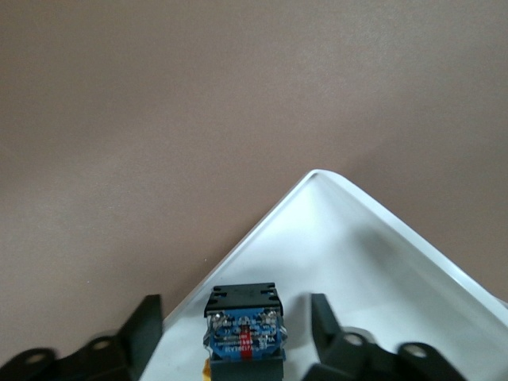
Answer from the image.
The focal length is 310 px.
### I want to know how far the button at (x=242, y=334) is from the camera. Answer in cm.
13

